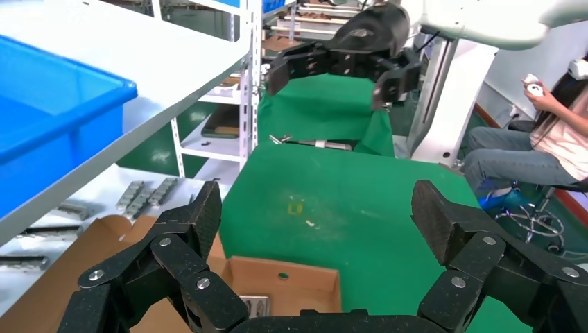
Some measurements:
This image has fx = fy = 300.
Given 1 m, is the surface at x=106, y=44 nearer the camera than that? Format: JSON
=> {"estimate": true}
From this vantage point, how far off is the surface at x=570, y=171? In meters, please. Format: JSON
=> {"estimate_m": 1.450}
